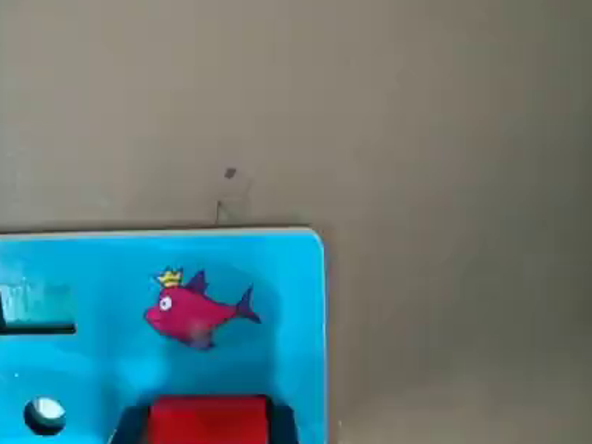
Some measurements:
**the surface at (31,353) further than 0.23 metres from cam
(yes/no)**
No.

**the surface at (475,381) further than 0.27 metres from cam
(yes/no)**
No.

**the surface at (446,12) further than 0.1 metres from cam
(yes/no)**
Yes.

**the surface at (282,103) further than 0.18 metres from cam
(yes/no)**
No.

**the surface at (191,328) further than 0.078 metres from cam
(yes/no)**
Yes.

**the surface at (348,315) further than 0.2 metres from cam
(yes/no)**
No.

